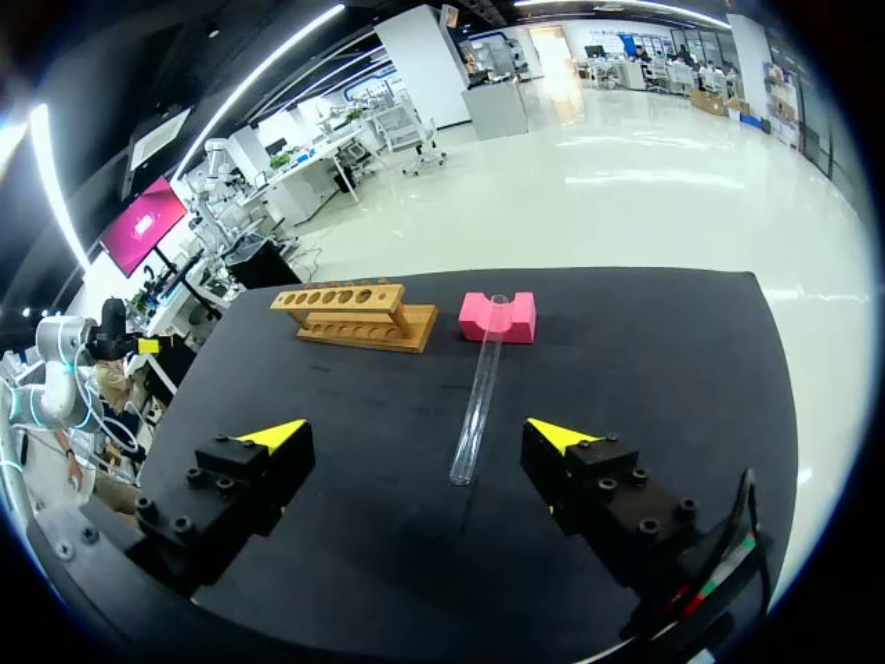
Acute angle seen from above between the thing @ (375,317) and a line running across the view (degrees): 14 degrees
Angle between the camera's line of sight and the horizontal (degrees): 48 degrees
